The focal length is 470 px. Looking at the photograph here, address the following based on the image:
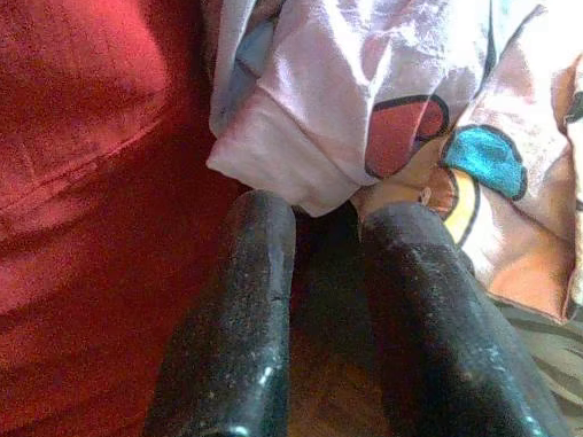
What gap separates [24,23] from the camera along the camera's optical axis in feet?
0.460

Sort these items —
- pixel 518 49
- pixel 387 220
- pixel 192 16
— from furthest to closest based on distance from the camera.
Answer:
pixel 518 49 > pixel 192 16 > pixel 387 220

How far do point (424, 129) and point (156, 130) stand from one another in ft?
0.474

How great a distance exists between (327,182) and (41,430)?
0.293 meters

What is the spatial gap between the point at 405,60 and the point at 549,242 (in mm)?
117

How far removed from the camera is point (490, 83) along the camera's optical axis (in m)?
0.246

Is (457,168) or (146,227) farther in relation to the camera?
(146,227)

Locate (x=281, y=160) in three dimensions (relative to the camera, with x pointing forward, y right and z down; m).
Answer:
(0.244, -0.005, -0.031)

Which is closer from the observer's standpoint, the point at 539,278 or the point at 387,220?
the point at 387,220

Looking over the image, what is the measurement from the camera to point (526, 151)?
0.755ft

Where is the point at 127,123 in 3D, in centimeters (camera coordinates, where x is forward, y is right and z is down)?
(22.0, -7.8, -4.6)

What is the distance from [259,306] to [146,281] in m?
0.282

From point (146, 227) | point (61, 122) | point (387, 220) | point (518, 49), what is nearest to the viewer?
point (387, 220)

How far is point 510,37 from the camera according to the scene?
10.07 inches

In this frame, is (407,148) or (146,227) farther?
(146,227)

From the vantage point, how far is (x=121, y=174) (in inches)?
9.57

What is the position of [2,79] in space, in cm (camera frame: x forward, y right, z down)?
(14.9, -9.4, -4.5)

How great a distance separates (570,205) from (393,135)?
3.72 inches

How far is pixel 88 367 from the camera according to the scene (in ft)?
1.120

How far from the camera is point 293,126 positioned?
0.762ft

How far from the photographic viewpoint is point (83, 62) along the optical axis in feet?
0.564

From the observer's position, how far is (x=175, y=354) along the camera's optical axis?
0.064 m

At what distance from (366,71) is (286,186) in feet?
0.248
